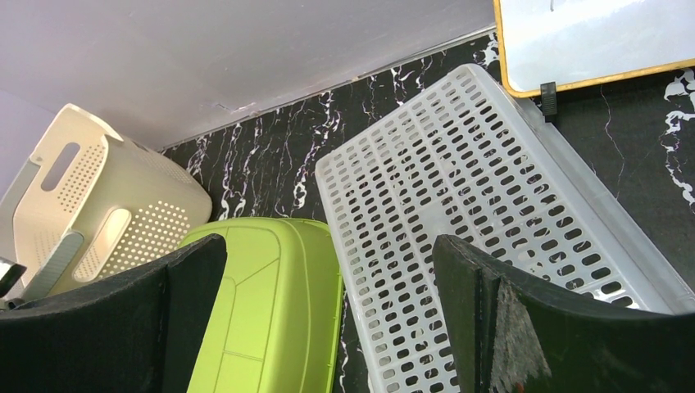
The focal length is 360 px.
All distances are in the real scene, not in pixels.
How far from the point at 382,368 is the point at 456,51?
0.397m

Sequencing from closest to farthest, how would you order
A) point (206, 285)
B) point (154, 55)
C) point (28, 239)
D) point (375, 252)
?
point (206, 285) < point (375, 252) < point (154, 55) < point (28, 239)

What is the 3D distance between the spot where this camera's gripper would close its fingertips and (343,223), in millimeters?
188

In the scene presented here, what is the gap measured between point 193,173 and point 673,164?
28.42 inches

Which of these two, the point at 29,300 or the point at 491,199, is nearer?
the point at 491,199

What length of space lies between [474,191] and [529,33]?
0.187 metres

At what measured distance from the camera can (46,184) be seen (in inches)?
28.30

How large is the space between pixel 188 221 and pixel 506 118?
51.3cm

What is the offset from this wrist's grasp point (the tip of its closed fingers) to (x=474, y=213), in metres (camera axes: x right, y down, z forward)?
(0.105, -0.007, 0.124)

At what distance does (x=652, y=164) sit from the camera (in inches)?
12.00

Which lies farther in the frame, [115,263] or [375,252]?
[115,263]

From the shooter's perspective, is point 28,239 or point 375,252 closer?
point 375,252

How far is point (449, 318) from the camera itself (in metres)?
0.129

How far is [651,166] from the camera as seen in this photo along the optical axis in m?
0.305

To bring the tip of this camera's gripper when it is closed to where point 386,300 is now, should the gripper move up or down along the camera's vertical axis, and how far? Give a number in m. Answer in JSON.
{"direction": "down", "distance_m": 0.064}

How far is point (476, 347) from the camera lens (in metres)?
0.104

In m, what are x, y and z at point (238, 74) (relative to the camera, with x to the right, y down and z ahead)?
(-0.188, -0.217, 0.612)

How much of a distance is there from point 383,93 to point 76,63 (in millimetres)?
562

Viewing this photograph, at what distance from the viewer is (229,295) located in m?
0.419

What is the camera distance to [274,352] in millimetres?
356

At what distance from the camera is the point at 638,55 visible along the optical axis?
1.016 feet

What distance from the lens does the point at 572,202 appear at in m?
0.237

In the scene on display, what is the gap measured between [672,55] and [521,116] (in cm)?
14.8

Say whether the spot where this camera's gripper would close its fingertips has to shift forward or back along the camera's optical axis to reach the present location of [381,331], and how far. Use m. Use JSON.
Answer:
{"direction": "forward", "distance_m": 0.130}

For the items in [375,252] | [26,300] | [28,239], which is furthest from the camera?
[28,239]

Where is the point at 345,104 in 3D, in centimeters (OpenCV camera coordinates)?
(-0.4, -14.7, 54.5)

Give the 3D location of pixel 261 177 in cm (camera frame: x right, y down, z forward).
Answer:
(-14.3, -3.8, 59.3)
